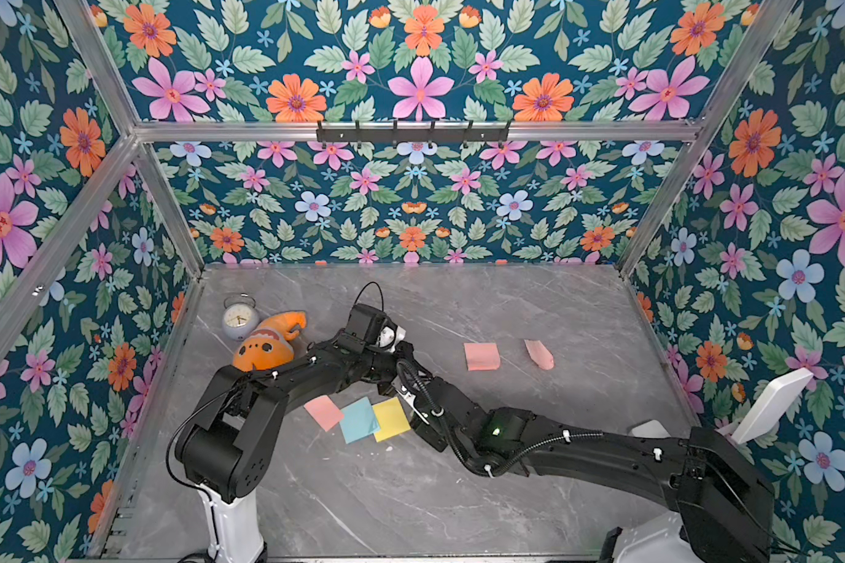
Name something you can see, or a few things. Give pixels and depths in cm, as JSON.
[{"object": "small white alarm clock", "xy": [241, 318], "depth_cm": 106.5}]
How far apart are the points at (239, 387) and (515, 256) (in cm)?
91.2
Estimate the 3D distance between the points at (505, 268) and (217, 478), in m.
0.952
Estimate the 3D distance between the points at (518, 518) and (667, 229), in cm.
78.1
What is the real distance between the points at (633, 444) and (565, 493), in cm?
41.3
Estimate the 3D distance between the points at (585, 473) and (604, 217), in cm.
82.3
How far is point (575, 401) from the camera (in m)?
0.975
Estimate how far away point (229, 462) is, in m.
0.494
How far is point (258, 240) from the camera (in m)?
1.198
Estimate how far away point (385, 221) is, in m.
1.159
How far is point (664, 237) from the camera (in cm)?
111.5
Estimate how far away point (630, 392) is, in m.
0.985
